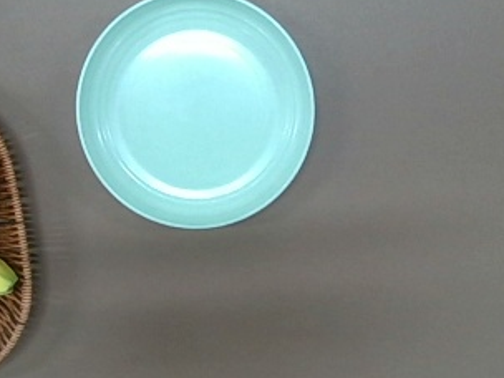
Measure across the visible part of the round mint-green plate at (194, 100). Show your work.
Physical size ≈ 19.8 cm
Opposite edges: (77, 108), (314, 108)
Size in the image = 314 − 77 = 237 px
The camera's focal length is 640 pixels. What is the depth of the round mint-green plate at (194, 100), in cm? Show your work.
Distance from the camera = focal length × physical size ÷ size in the image = 640 × 19.8 ÷ 237 = 53.5 cm
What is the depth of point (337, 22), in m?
0.54
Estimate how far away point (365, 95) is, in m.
0.55
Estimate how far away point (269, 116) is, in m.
0.55
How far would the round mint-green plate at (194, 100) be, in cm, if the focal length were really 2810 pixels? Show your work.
Distance from the camera = focal length × physical size ÷ size in the image = 2810 × 19.8 ÷ 237 = 234.8 cm
